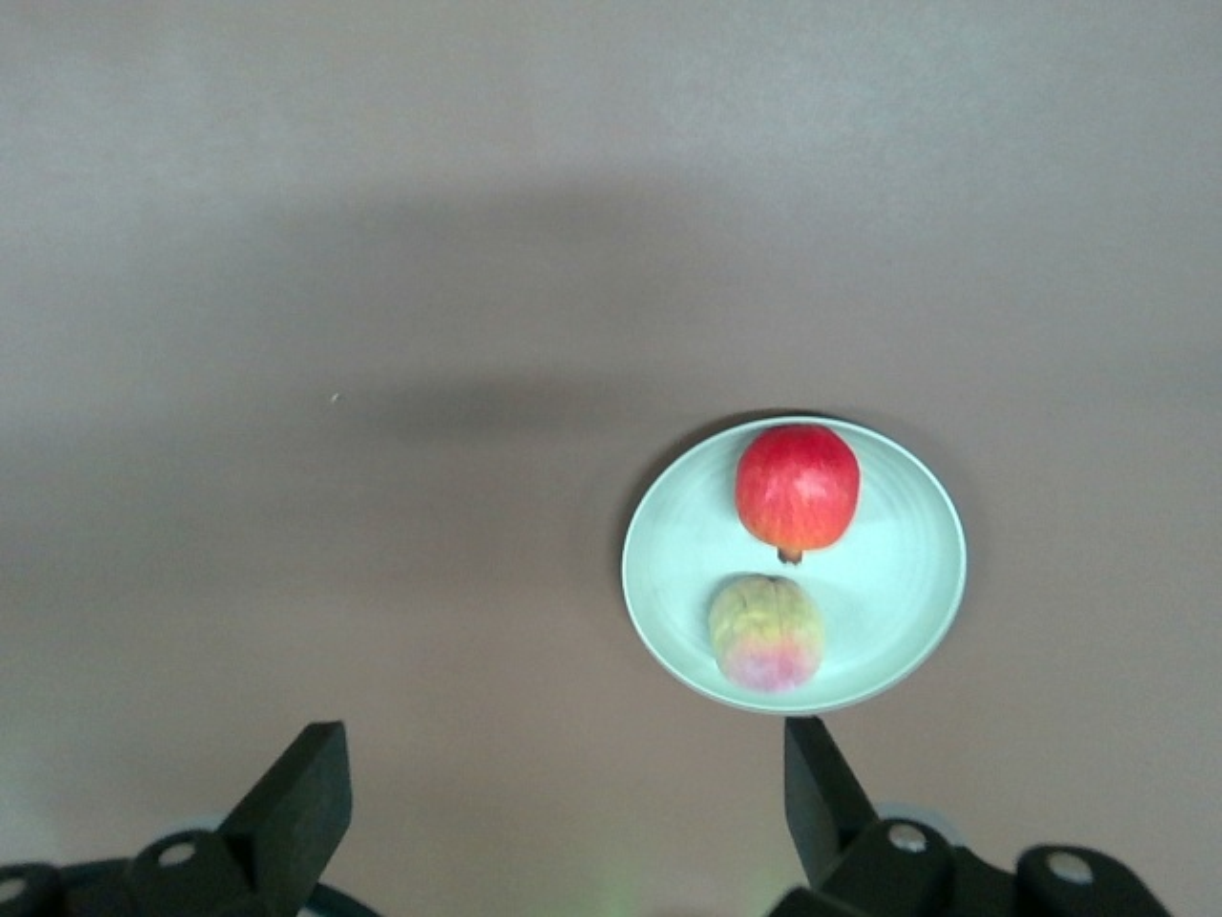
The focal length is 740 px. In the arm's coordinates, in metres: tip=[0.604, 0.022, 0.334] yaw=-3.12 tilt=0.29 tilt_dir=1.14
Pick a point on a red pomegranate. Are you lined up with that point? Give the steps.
Red pomegranate: at (799, 472)
Spot straight below the gripper: (661, 361)
Gap right in the picture ~ 0.084 m
Gap up in the picture ~ -0.047 m
Picture right, in the arm's axes = (cos(yaw), sin(yaw)) = (cos(-3.12), sin(-3.12)) = (-1.000, -0.022)
Picture up, in the arm's axes = (-sin(yaw), cos(yaw)) = (0.022, -1.000)
Move = gap right * picture right + gap up * picture up = 0.084 * (-1.000, -0.022) + (-0.047) * (0.022, -1.000) = (-0.085, 0.045) m
New position = tip + move = (0.604, 0.022) + (-0.085, 0.045) = (0.519, 0.067) m
Distance to move = sqrt((-0.085)**2 + 0.045**2) = 0.096 m
Lined up (within 0.02 m)? 0.096 >= 0.02, so no
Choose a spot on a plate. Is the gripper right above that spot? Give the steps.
Plate: at (884, 587)
Spot straight below the gripper: (661, 361)
Gap right in the picture ~ 0.159 m
Gap up in the picture ~ -0.155 m
Picture right, in the arm's axes = (cos(yaw), sin(yaw)) = (cos(-3.12), sin(-3.12)) = (-1.000, -0.022)
Picture up, in the arm's axes = (-sin(yaw), cos(yaw)) = (0.022, -1.000)
Move = gap right * picture right + gap up * picture up = 0.159 * (-1.000, -0.022) + (-0.155) * (0.022, -1.000) = (-0.162, 0.152) m
New position = tip + move = (0.604, 0.022) + (-0.162, 0.152) = (0.442, 0.174) m
Distance to move = sqrt((-0.162)**2 + 0.152**2) = 0.222 m
Lined up (within 0.02 m)? 0.222 >= 0.02, so no
